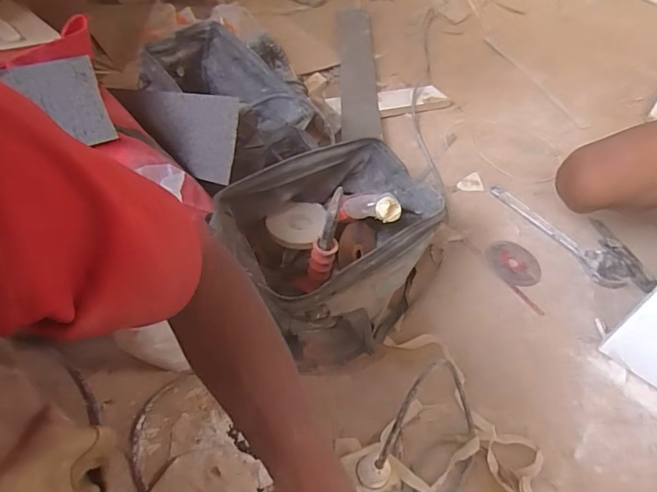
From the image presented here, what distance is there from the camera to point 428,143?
1.049 m

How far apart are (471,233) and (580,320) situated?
22.5 cm

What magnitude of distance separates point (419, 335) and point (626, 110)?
96.9cm

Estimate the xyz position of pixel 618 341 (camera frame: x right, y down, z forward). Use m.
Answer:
(0.405, 0.133, 0.680)

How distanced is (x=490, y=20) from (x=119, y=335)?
1.525 meters

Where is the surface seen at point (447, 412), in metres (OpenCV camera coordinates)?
(0.160, 0.223, 0.651)

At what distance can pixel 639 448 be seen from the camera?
0.652 meters

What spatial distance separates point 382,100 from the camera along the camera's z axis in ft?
3.725

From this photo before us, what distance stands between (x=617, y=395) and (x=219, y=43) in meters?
0.916

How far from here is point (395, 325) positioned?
719 mm

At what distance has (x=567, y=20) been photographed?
1601mm

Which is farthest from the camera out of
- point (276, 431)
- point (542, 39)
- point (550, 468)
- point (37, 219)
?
point (542, 39)

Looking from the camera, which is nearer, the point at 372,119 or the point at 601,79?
the point at 372,119

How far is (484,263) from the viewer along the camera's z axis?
837mm

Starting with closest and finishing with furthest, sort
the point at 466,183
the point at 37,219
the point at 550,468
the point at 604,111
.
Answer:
the point at 37,219, the point at 550,468, the point at 466,183, the point at 604,111

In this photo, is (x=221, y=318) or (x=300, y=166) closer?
(x=221, y=318)

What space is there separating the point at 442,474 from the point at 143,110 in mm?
703

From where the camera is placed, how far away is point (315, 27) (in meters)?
1.405

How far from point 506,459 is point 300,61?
1000 mm

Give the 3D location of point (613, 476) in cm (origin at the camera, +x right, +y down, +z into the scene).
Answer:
(36.5, 29.5, 62.4)

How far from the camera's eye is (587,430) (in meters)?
0.660

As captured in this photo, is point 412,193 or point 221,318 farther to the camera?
point 412,193

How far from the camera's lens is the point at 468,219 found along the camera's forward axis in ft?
2.938
